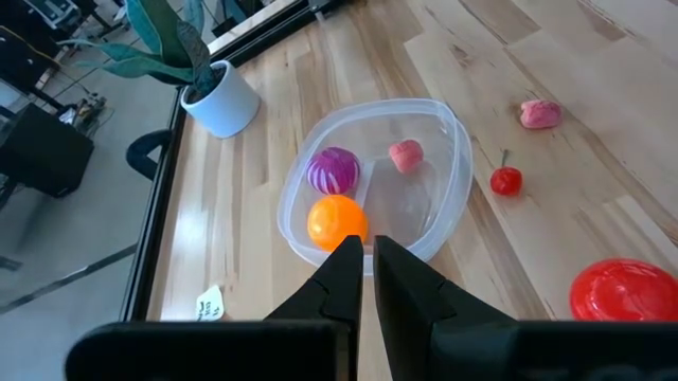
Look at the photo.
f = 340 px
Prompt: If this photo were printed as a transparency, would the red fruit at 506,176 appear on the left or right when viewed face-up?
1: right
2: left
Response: 1

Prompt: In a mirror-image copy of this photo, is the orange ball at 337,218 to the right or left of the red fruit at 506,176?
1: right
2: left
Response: 1

